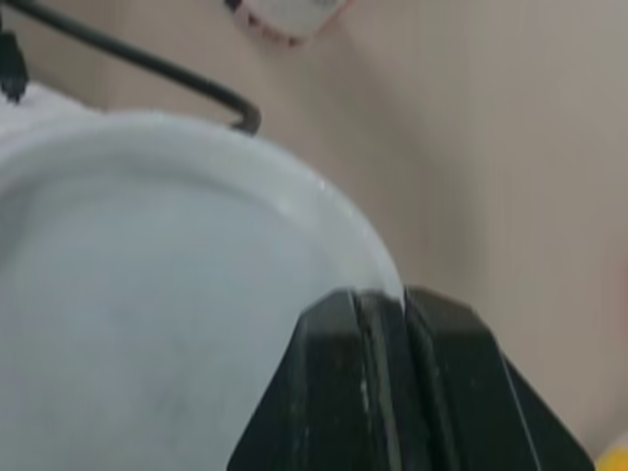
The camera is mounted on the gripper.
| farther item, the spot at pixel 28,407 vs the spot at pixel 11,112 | The spot at pixel 11,112. |
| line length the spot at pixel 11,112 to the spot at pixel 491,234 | 27.2 cm. |
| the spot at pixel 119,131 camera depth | 9.6 cm. |
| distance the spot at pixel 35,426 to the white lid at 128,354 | 1.6 cm. |
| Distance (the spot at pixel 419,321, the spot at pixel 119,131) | 4.9 cm. |
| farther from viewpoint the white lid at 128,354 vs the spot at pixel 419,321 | The white lid at 128,354. |
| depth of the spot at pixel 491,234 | 37.8 cm. |
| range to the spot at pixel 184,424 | 10.0 cm. |
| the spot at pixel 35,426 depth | 9.2 cm. |
